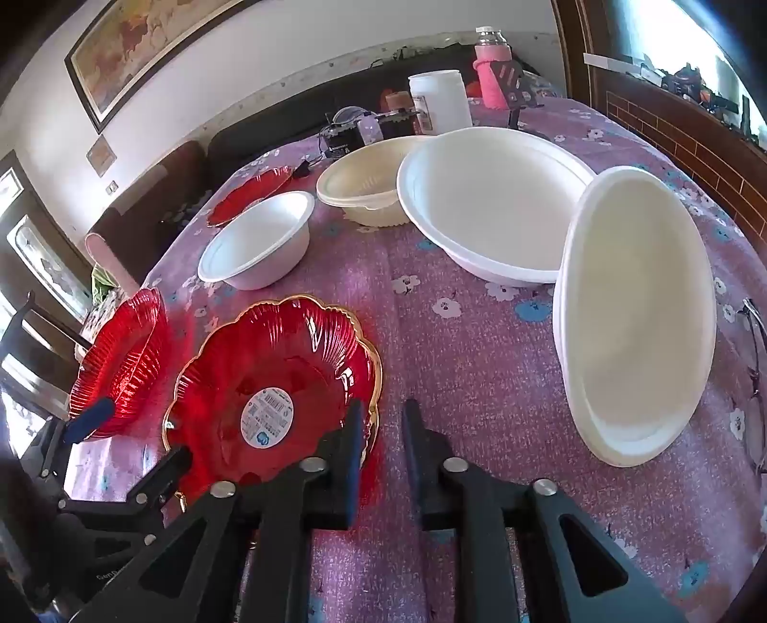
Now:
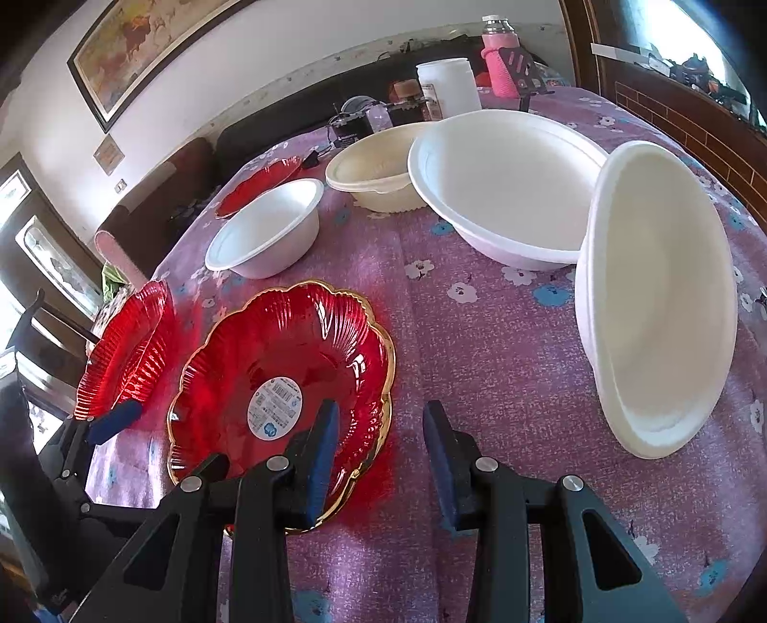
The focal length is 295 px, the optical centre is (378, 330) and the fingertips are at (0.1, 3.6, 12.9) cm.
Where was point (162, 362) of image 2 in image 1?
[155, 370]
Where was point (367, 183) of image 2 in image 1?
[357, 198]
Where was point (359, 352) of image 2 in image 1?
[348, 366]
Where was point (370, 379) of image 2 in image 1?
[358, 392]
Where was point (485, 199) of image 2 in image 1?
[470, 217]
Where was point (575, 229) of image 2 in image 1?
[556, 248]
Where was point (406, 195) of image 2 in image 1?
[394, 211]
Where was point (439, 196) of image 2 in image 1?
[425, 215]
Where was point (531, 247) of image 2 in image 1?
[513, 267]
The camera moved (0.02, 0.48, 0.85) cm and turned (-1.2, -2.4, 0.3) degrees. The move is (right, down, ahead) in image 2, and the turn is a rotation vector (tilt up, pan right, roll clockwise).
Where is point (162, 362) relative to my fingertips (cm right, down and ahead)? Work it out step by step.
In image 1: (155, 370)
Lens distortion: too large to triangulate
Depth by eye ≈ 23.1 cm
Right of the camera ≈ -21.2 cm
Down from the camera ≈ 3.1 cm
From the fingertips = (right, down, depth) - fingertips = (-21.2, 3.1, 23.1) - (0.1, 3.6, 12.9) = (-21.3, -0.5, 10.2) cm
Between the fingers? no
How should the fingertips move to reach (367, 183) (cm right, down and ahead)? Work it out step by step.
In image 1: (357, 198)
Lens distortion: small
Corrected for the turn = (357, 198) rotated by (1.2, 2.4, -0.3) degrees = (369, 191)
Parallax in y = 191 - 183 = 8 px, too small to triangulate
Depth by eye ≈ 20.6 cm
Right of the camera ≈ -0.8 cm
Down from the camera ≈ -11.3 cm
From the fingertips = (right, down, depth) - fingertips = (-0.8, -11.3, 20.6) - (0.1, 3.6, 12.9) = (-0.9, -14.9, 7.7) cm
Between the fingers? no
